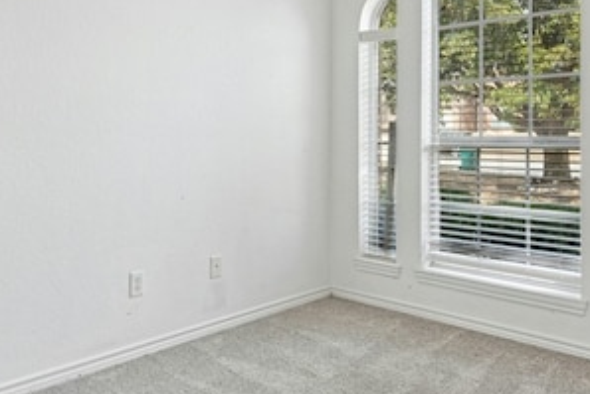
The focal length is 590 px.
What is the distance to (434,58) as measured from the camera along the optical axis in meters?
3.47

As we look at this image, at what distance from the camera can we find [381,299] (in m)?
3.77

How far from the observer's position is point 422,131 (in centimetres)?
350

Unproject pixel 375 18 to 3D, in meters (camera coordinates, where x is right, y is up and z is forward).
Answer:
(0.53, 1.17, 3.75)

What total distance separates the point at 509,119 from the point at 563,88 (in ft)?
1.07

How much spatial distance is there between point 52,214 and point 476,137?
2.24m

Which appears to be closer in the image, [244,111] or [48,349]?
[48,349]

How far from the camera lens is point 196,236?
3.23 m

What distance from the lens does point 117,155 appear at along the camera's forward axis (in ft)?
9.30

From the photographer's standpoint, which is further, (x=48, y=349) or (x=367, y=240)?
(x=367, y=240)

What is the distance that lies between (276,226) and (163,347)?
979 millimetres

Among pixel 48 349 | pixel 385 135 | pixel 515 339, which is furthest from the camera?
pixel 385 135

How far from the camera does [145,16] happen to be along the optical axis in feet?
9.37

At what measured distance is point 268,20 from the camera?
3.47 meters

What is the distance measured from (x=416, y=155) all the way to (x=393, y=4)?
1.00 metres

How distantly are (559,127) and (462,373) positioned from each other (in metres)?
1.32

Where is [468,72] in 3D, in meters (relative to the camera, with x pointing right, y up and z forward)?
(1.00, 0.72, 3.33)

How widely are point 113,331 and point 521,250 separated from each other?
2137 mm

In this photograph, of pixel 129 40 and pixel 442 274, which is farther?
pixel 442 274

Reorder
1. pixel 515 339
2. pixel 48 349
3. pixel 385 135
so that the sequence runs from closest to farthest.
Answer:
pixel 48 349 → pixel 515 339 → pixel 385 135

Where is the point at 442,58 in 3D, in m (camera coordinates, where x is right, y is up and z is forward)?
(0.88, 0.83, 3.45)

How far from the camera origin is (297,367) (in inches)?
113

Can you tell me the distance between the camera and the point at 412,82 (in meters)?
3.48
